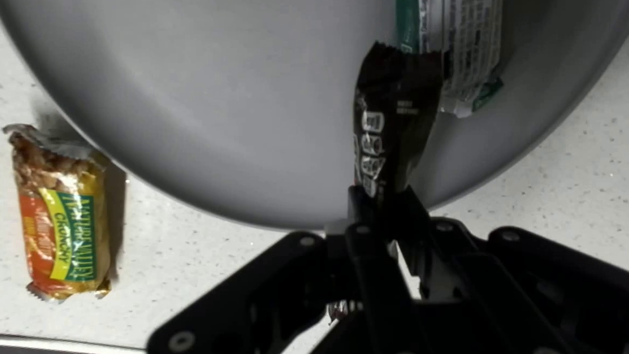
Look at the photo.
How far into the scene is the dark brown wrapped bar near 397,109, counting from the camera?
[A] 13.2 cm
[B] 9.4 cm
A
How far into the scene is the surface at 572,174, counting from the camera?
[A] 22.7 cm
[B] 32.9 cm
A
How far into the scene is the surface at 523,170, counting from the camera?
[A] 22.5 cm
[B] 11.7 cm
A
